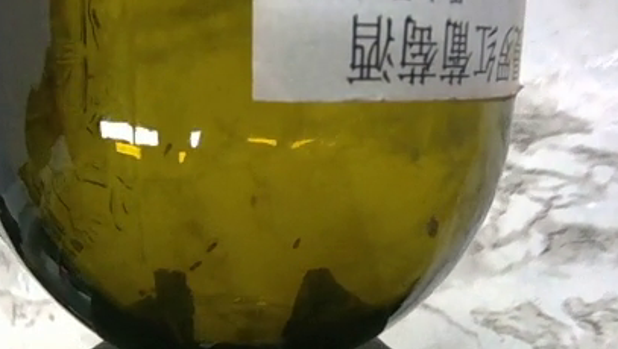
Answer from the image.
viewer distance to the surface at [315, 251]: 8.4 cm
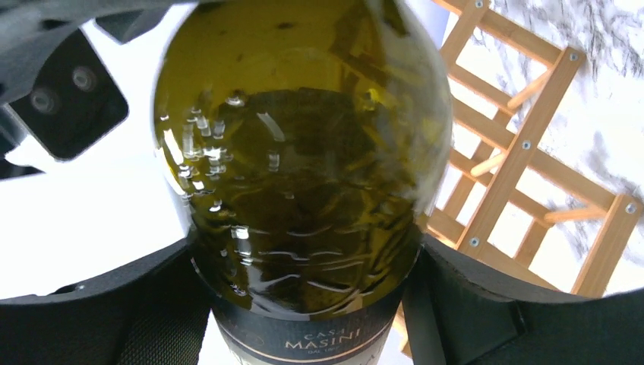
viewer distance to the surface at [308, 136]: 7.0 cm
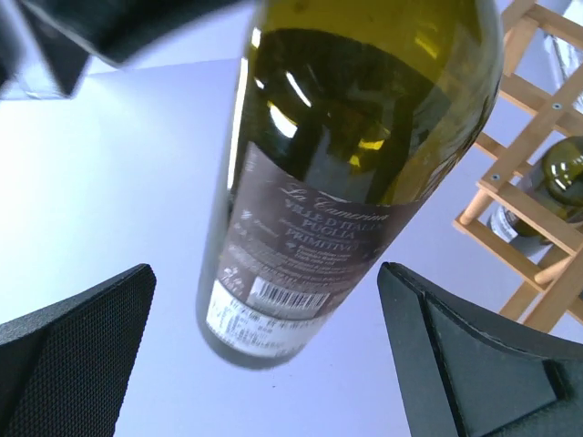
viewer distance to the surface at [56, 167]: 77.3 cm
